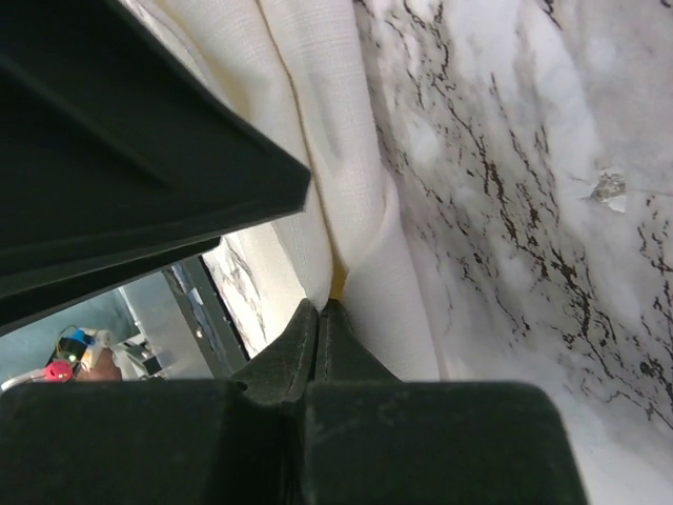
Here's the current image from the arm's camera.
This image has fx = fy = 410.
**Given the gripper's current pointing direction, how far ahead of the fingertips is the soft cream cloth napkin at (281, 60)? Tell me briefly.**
About 36 millimeters.

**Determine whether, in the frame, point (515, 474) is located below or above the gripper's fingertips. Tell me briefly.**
Point (515, 474) appears below the gripper's fingertips in the frame.

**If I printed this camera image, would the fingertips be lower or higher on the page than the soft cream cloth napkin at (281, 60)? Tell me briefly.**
The fingertips are lower in the camera image.

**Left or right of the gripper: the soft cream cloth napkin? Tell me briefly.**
Going by the photo, left.

